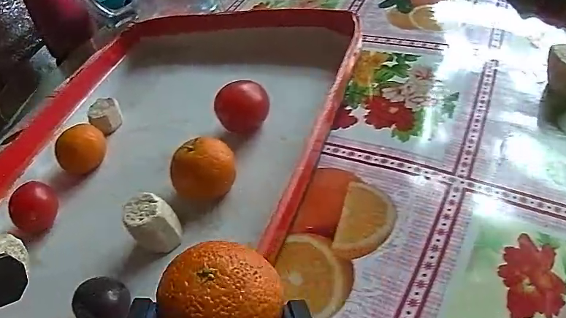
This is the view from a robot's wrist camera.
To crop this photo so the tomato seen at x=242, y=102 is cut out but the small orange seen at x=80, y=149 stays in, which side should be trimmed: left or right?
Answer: Right
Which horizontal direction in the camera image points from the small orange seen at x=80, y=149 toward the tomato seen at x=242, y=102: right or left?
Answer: Right
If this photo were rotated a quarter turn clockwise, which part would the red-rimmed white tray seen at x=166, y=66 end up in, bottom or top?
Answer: Top
